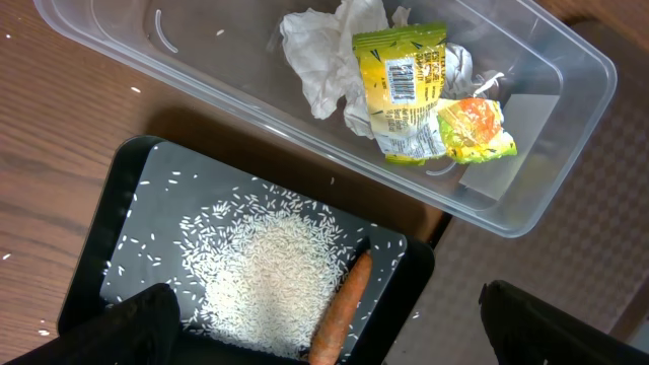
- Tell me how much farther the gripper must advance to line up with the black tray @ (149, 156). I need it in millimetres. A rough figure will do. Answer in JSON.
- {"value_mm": 177}
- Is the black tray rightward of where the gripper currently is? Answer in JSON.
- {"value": false}
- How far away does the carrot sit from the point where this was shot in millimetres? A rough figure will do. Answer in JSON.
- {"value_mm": 311}
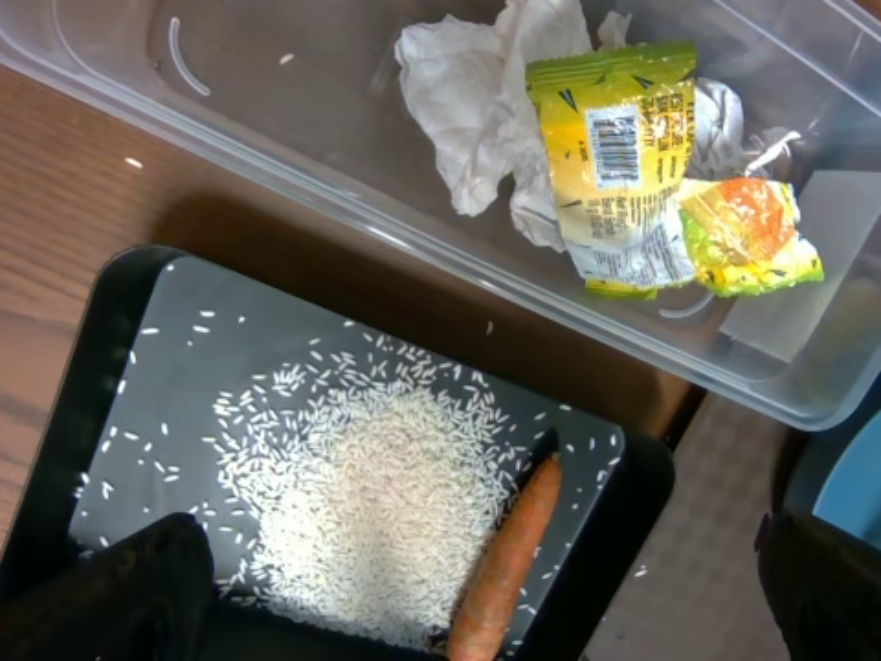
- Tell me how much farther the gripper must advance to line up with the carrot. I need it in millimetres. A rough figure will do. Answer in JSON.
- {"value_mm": 150}
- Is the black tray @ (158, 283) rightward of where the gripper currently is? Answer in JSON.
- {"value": false}
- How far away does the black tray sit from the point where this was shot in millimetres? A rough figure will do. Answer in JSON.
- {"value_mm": 266}
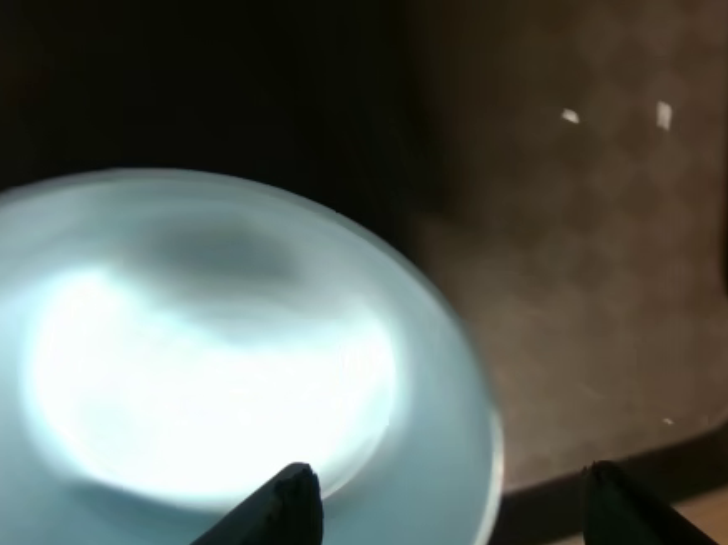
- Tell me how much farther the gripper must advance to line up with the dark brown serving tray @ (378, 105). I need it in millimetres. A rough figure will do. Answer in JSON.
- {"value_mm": 67}
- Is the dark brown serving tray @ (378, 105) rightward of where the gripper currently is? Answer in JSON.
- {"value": false}
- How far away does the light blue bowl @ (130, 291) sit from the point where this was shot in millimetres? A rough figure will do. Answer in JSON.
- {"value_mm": 123}
